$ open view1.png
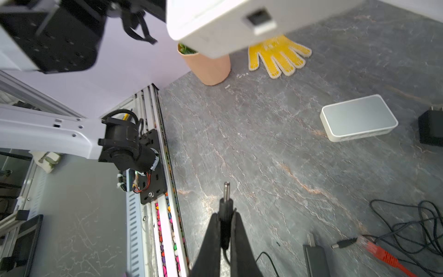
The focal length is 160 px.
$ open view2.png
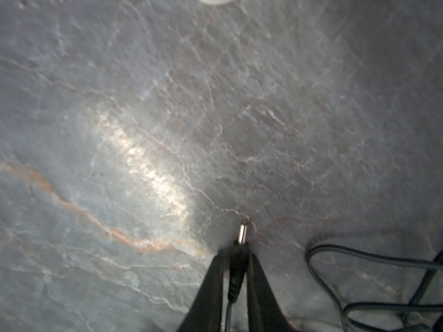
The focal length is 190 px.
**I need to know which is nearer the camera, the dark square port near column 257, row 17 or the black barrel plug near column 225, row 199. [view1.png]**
The dark square port

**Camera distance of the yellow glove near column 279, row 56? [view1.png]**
17.7in

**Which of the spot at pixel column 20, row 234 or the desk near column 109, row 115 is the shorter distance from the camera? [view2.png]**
The desk near column 109, row 115

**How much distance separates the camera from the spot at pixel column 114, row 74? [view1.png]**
21.3in

